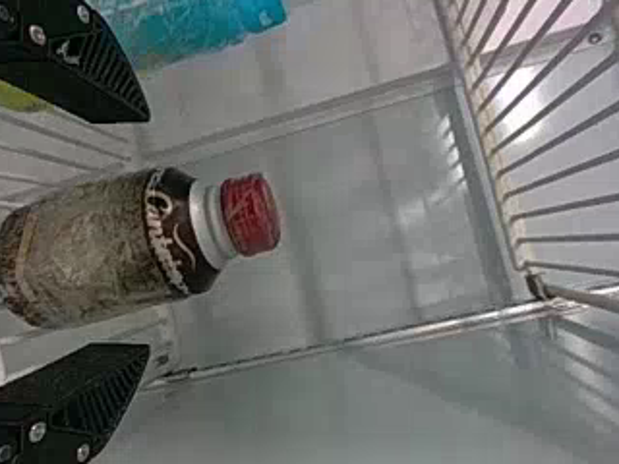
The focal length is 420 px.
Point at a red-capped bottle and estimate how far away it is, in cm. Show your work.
Pixel: (120, 246)
Opposite edges: (118, 175), (151, 305)
Apparent span = √((151 − 118)² + (305 − 175)²) = 134 px
Actual span ≈ 6.2 cm
Depth = focal length × actual span / apparent span = 420 × 6.2 / 134 = 19.4 cm
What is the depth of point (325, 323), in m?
0.34
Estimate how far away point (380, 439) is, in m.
0.15
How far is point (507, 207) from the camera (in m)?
0.30
